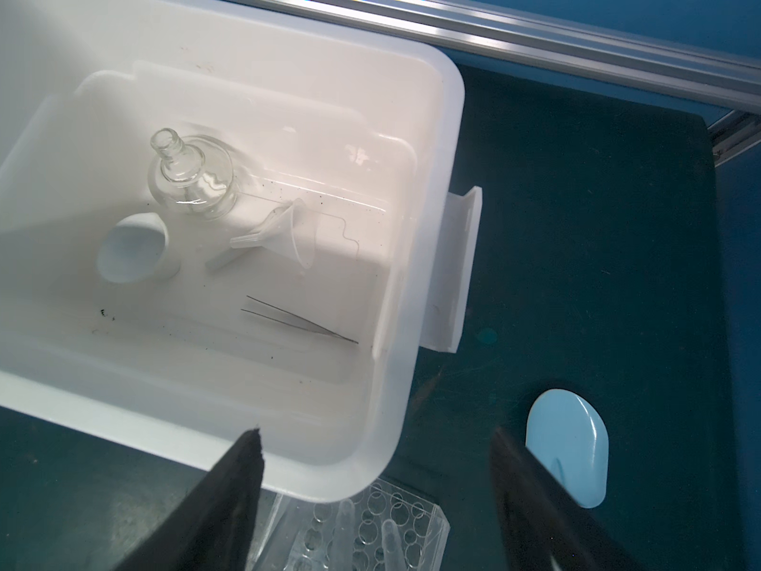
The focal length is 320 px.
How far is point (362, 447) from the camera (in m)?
0.135
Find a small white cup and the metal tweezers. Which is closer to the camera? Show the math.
Small white cup: pixel (136, 256), depth ≈ 27.7 cm
Metal tweezers: pixel (320, 329), depth ≈ 31.7 cm
Depths: 27.7 < 31.7
Closer to the camera: small white cup
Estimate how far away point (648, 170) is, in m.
0.367
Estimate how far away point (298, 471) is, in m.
0.131
